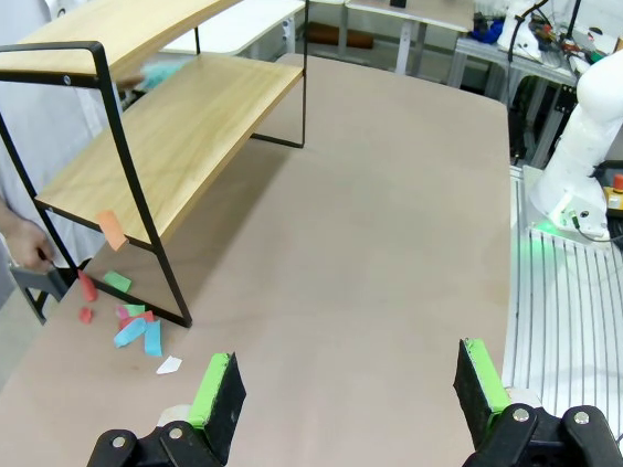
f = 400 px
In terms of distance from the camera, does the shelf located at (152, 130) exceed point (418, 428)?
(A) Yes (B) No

A

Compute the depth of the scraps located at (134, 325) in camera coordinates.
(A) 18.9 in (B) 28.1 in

A

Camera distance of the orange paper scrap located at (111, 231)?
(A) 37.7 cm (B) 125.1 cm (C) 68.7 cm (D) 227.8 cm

A

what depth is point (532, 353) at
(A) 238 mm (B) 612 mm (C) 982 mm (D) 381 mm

B

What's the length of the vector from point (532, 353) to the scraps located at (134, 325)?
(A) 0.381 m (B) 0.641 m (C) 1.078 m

B

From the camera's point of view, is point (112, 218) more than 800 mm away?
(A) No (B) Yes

A

